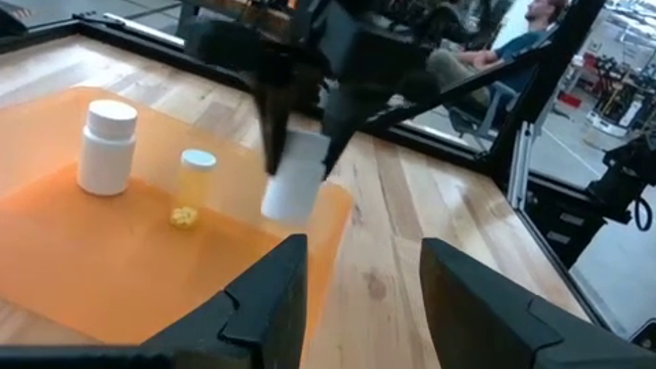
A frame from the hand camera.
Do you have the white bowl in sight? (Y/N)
N
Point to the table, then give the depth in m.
(402, 228), 0.516 m
